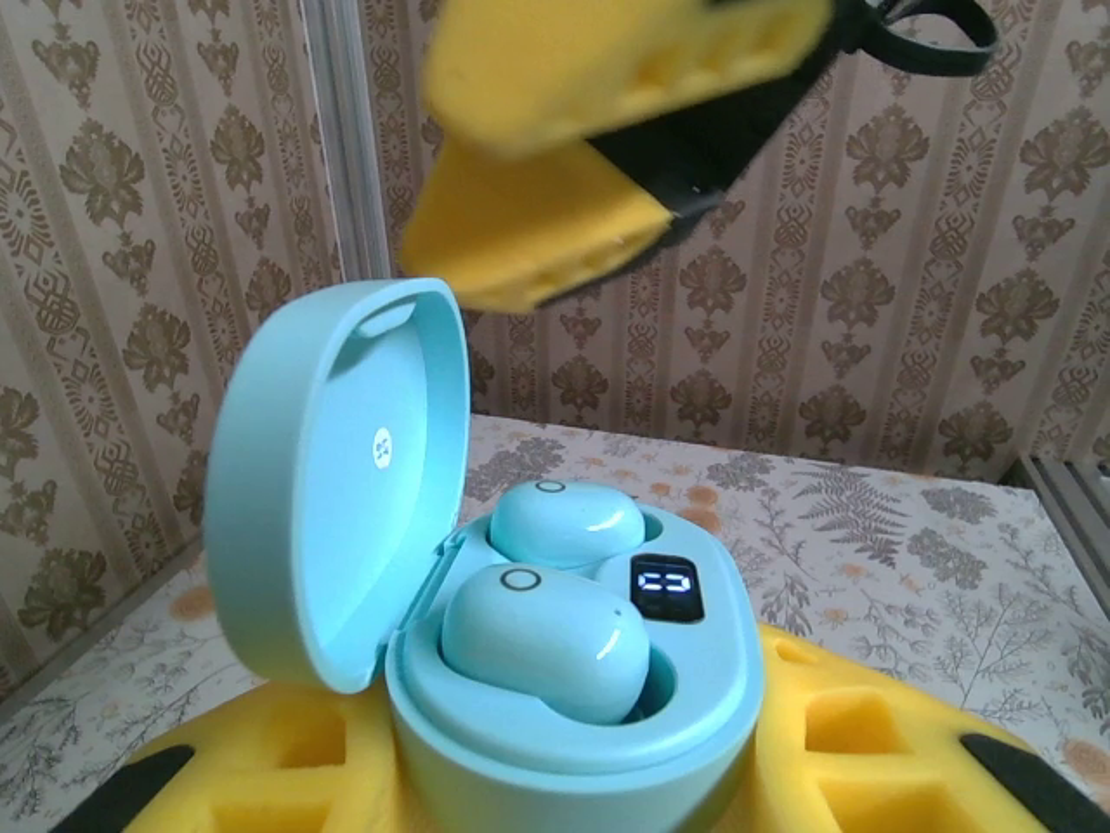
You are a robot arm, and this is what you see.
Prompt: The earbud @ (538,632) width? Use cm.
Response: 1.3 centimeters

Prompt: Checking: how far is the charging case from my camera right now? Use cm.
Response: 7.5 centimeters

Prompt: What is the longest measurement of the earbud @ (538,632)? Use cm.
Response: 2.0 centimeters

